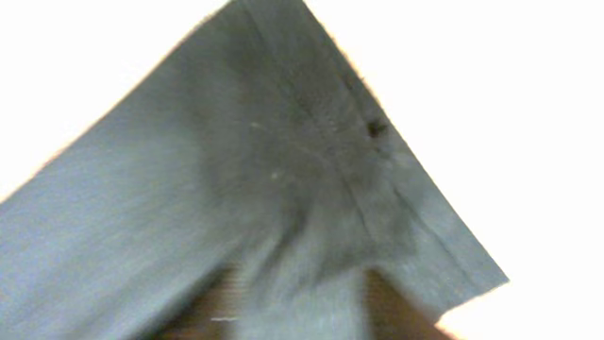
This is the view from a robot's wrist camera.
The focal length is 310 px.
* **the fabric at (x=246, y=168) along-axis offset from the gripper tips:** 0.062 m
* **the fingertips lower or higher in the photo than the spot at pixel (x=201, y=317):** higher
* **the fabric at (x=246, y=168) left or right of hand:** left
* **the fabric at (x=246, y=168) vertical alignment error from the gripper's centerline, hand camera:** up: 0.010 m
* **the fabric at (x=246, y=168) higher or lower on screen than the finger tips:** higher
